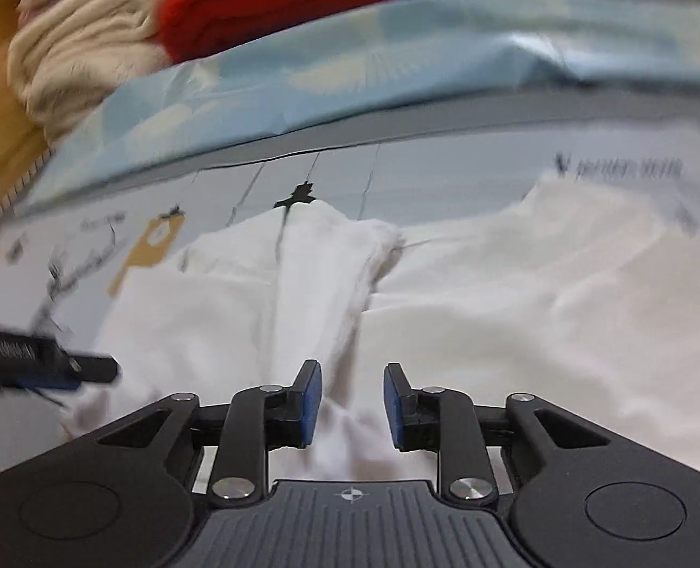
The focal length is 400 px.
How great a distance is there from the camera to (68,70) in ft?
2.132

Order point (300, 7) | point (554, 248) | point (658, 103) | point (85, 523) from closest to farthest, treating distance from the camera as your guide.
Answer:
1. point (85, 523)
2. point (554, 248)
3. point (658, 103)
4. point (300, 7)

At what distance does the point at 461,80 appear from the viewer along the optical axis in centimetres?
41.3

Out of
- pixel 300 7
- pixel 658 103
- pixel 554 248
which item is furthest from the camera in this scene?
pixel 300 7

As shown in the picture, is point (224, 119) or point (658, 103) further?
point (224, 119)

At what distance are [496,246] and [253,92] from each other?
43.9 cm

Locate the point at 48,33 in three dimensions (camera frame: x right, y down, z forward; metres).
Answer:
(-0.748, -0.613, 0.635)

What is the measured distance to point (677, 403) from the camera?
15.8 cm

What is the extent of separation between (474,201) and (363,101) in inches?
8.84

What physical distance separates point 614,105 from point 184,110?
62.1 centimetres

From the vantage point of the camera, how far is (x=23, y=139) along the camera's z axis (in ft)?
2.707

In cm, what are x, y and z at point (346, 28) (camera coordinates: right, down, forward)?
(-0.6, -39.0, 52.8)

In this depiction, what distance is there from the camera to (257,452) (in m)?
0.069

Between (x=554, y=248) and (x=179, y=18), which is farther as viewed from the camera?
(x=179, y=18)

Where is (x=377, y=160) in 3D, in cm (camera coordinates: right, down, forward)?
(2.6, -12.1, 38.2)

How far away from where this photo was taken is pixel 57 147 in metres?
0.842

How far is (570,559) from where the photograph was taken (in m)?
0.039

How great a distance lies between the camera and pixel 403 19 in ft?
1.643

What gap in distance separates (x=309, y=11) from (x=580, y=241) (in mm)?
548

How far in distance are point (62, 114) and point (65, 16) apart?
0.264m

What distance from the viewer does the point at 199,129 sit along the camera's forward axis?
1.752 feet

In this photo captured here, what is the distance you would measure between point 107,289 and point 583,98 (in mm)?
562

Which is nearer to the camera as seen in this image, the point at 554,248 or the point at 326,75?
the point at 554,248
